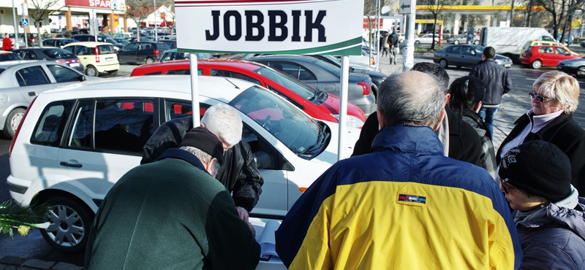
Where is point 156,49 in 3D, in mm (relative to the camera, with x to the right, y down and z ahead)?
(-7521, -4723, 23781)

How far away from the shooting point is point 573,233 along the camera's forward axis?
1.74 m

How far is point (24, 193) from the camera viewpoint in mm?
3992

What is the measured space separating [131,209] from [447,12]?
68321 mm

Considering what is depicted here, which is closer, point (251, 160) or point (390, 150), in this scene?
point (390, 150)

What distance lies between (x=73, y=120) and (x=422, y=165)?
11.5ft

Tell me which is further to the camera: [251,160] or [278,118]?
[278,118]

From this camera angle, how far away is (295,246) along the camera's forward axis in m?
1.62

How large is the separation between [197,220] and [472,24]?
224 feet

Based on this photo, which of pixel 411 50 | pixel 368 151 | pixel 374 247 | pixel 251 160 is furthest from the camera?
pixel 411 50

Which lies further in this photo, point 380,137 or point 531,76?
point 531,76

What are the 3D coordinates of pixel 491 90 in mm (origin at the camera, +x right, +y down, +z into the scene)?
(3281, -741, 7062)

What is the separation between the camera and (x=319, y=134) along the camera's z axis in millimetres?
4363

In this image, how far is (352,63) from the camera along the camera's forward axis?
16.4 m

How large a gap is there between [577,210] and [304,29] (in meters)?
1.80

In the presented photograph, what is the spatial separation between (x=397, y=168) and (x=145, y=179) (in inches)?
41.3

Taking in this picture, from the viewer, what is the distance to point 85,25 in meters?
60.1

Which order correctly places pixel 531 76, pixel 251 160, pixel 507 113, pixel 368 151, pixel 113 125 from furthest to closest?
pixel 531 76, pixel 507 113, pixel 113 125, pixel 251 160, pixel 368 151

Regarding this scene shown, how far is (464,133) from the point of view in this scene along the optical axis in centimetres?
260

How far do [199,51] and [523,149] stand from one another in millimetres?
2152

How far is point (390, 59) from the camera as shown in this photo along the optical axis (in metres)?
24.5

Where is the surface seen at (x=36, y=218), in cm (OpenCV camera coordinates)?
(-128, 42, 215)

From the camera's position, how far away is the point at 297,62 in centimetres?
939
